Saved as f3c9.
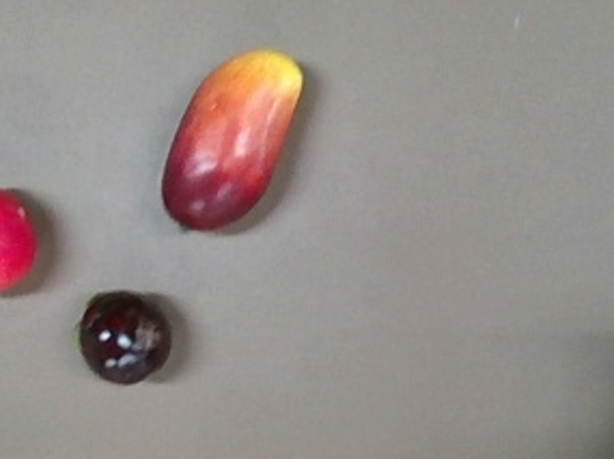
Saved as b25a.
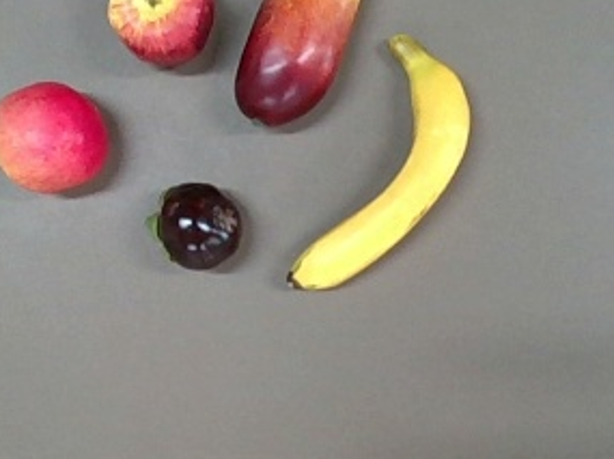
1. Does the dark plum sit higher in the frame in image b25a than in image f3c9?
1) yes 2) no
1) yes
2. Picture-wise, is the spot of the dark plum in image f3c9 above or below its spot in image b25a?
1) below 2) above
1) below
